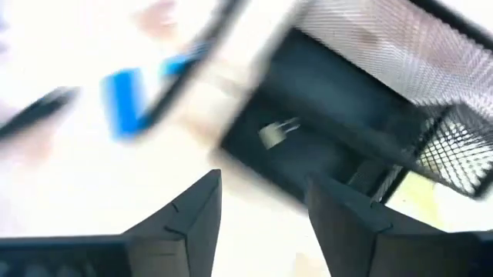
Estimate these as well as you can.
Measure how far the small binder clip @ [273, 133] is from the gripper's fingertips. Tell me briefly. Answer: The gap from the gripper tips to the small binder clip @ [273, 133] is around 9 centimeters.
